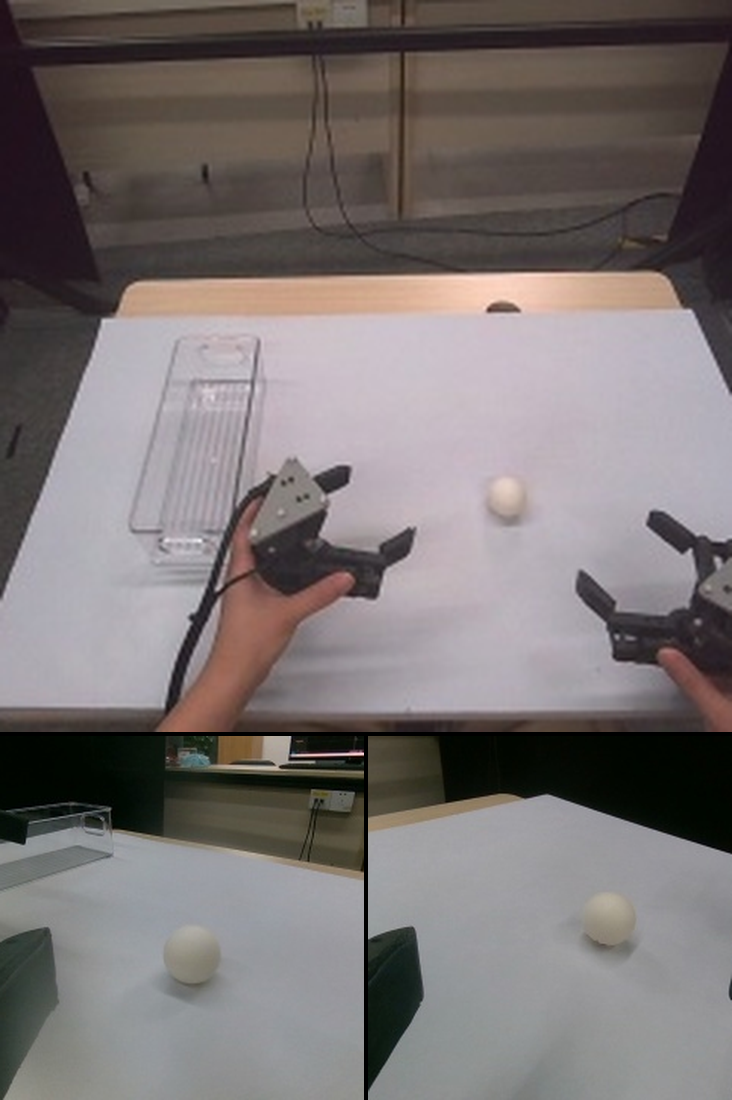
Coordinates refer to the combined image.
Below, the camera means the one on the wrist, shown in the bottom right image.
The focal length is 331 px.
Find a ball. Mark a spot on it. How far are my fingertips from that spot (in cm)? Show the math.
Where the fingertips would meet: pixel (570, 940), depth ≈ 11.4 cm
Ball: pixel (609, 919), depth ≈ 23.1 cm
Ahead = object depth - fingertip depth = 23.1 - 11.4 = 11.7 cm
Right of the fingertips ≈ 3.7 cm
Down from the fingertips ≈ -0.7 cm
Straight-line distance = sqrt(ahead^2 + right^2 + down^2) = sqrt(11.7^2 + 3.7^2 + (-0.7)^2) = 12.3 cm
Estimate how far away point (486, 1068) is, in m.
0.164
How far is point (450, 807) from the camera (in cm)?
53.2
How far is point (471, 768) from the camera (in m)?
1.182
